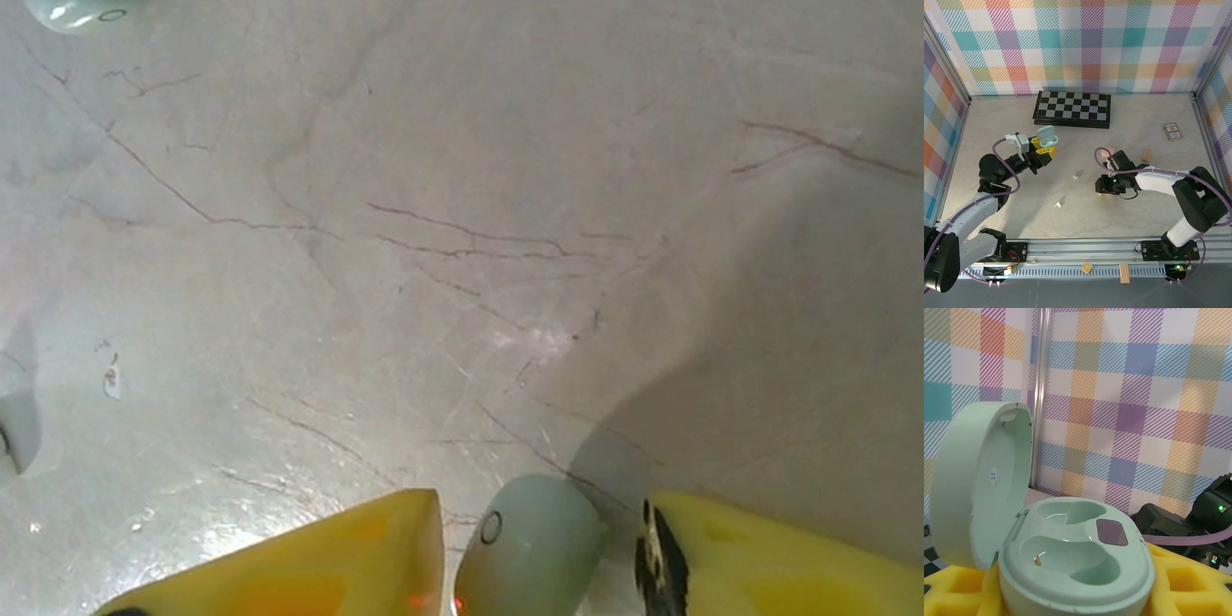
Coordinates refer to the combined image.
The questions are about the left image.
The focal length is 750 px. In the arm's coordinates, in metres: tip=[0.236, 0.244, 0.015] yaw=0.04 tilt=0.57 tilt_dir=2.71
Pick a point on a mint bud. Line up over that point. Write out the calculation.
Mint bud: at (528, 568)
Spot straight below the gripper: (544, 529)
Error right in the image ~ 0.001 m
Error up in the image ~ -0.002 m
Image right, in the arm's axes = (cos(yaw), sin(yaw)) = (cos(0.04), sin(0.04)) = (0.999, 0.040)
Image up, in the arm's axes = (-sin(yaw), cos(yaw)) = (-0.040, 0.999)
Move = error right * image right + error up * image up = 0.001 * (0.999, 0.040) + (-0.002) * (-0.040, 0.999) = (0.001, -0.002) m
Goal = tip + move = (0.236, 0.244) + (0.001, -0.002) = (0.237, 0.242) m
Distance to move = sqrt(0.001**2 + (-0.002)**2) = 0.002 m
Lined up before moving (within 0.02 m)? 0.002 < 0.02, so yes
